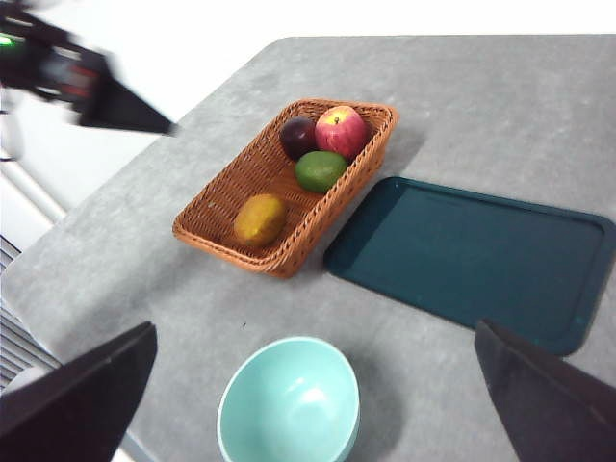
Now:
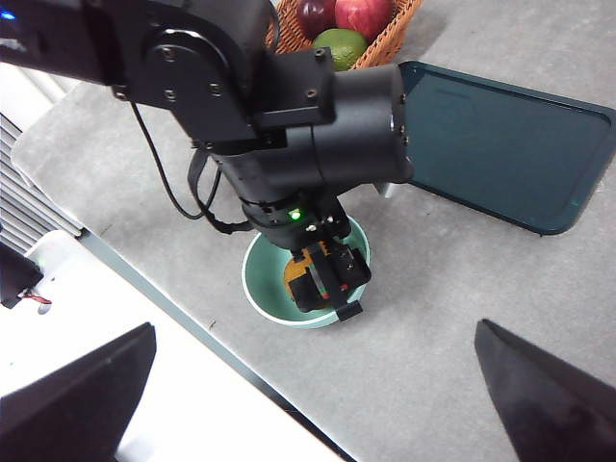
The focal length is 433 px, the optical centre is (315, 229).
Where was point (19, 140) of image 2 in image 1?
[8, 268]
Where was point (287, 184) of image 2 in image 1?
moved
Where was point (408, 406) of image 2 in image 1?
out of view
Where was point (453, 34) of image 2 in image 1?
[432, 148]
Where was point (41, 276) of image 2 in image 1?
hidden
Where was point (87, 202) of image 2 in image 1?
[65, 335]
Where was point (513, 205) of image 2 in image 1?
[514, 325]
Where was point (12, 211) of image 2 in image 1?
[5, 333]
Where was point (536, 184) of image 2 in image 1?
[535, 300]
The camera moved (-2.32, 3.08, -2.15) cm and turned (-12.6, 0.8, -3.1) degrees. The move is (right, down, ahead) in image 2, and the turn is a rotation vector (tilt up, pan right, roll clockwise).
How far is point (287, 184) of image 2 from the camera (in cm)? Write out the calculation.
Same point in image 1: it moved, so can't triangulate
Depth by eye ≈ 26.0 cm
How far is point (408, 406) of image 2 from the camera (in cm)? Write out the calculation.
Same point in image 1: out of view, so can't triangulate
Depth by eye ≈ 35.8 cm
